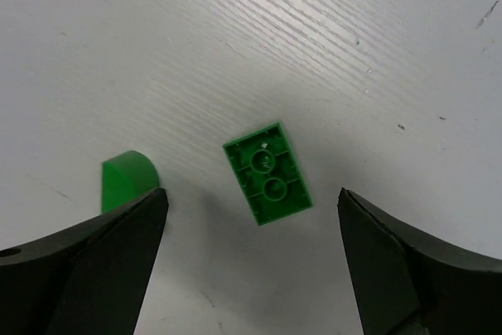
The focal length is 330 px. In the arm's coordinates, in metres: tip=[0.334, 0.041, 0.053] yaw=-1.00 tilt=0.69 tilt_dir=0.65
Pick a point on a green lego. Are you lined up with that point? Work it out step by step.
Green lego: pixel (267, 173)
Spot straight below the gripper: (256, 184)
Offset right in the image ≈ 0.007 m
Offset up in the image ≈ 0.006 m
Image right, in the arm's axes = (cos(yaw), sin(yaw)) = (cos(-1.00), sin(-1.00)) = (0.540, -0.841)
Image up, in the arm's axes = (-sin(yaw), cos(yaw)) = (0.841, 0.540)
Move = offset right × image right + offset up × image up = 0.007 × (0.540, -0.841) + 0.006 × (0.841, 0.540) = (0.009, -0.003) m
Goal = tip + move = (0.334, 0.041) + (0.009, -0.003) = (0.343, 0.038) m
Distance to move = √(0.009² + (-0.003)²) = 0.009 m
Lined up (within 0.02 m)? 0.009 < 0.02, so yes
